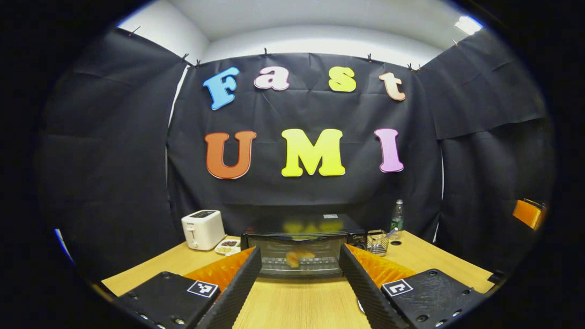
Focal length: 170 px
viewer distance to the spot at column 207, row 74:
36.5 inches
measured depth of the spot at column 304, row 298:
11.6 inches
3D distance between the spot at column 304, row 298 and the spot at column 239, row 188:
26.0 inches
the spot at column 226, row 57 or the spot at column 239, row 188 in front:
the spot at column 239, row 188
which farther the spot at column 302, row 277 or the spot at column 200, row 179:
the spot at column 200, row 179
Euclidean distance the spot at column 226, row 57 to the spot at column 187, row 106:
23.6 inches
